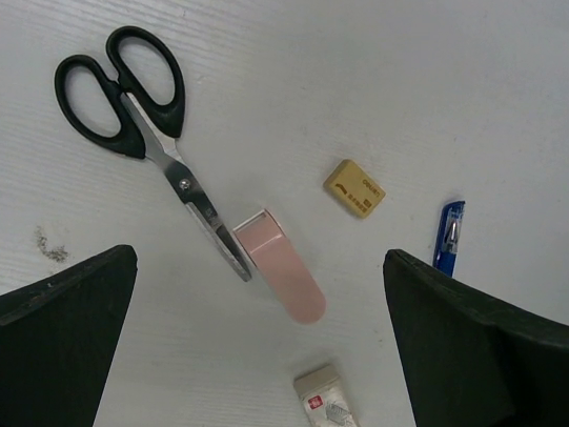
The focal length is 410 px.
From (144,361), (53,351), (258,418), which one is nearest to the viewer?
(53,351)

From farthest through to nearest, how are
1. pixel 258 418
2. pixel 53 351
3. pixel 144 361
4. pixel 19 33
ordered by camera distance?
pixel 258 418 → pixel 144 361 → pixel 19 33 → pixel 53 351

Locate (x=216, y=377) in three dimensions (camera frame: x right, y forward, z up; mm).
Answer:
(-44, 261, -104)

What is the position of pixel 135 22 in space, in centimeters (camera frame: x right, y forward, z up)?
(-8.0, 21.4, 10.2)

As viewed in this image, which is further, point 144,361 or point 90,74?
point 144,361

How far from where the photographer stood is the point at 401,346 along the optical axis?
131 mm

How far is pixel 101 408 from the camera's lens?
0.806 ft

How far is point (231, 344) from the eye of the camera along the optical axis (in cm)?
26.0

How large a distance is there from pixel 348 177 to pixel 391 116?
51 millimetres

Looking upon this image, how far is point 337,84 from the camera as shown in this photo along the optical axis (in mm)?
248

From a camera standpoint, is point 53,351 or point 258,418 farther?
point 258,418

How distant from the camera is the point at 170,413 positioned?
0.258 m

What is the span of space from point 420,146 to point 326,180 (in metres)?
0.068

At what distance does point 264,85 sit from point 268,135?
0.093 ft

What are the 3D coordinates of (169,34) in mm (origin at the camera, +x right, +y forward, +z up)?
(-62, 219, 97)

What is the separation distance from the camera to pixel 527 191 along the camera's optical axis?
0.976 feet

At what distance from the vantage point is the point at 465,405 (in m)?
0.088

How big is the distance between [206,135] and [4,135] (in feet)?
0.343

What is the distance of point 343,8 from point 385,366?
9.35 inches

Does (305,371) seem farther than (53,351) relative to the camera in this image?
Yes

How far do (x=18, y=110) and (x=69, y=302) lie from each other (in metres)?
0.154

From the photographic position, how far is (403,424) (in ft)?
1.003

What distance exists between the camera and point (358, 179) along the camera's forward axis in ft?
0.822
